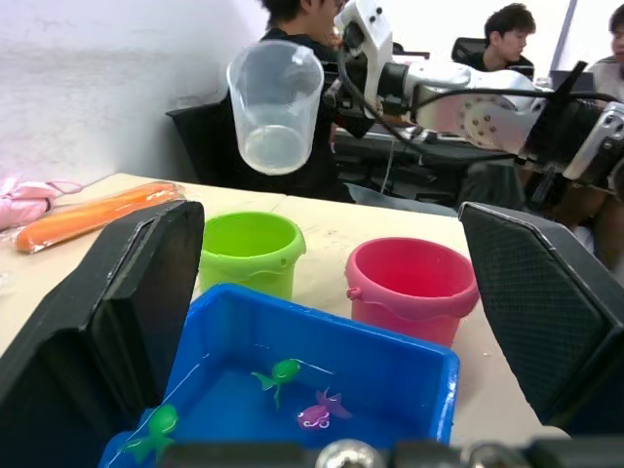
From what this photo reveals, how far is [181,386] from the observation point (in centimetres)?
28.5

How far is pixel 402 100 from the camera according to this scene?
37.0 centimetres

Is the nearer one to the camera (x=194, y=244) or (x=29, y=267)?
(x=194, y=244)

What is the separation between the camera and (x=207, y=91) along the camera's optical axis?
1016 millimetres

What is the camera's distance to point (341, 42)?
36.7 centimetres

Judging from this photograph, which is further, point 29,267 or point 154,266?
point 29,267

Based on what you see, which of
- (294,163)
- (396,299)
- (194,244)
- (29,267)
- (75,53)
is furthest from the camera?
(75,53)

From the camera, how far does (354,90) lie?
1.233ft

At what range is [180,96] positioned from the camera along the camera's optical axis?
0.934 m

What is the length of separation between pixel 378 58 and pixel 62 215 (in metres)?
0.531

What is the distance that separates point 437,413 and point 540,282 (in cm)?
18.1

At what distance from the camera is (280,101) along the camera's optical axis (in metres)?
0.365

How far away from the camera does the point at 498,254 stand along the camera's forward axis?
82 millimetres

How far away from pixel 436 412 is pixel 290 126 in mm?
270

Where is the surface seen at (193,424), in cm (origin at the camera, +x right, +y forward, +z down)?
(-8.2, 27.0, 13.7)

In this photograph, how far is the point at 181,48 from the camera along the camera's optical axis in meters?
0.924

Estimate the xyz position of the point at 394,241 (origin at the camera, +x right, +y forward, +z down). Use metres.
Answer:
(0.081, 0.367, 0.010)

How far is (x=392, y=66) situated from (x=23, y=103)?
0.624m

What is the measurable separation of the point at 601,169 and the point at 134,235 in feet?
1.159

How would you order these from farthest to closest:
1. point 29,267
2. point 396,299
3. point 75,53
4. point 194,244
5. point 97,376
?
point 75,53 > point 29,267 > point 396,299 > point 194,244 > point 97,376

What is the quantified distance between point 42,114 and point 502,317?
0.810 m

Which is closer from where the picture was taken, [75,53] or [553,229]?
[553,229]

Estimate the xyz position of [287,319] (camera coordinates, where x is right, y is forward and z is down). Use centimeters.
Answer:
(-1.7, 29.5, 6.8)
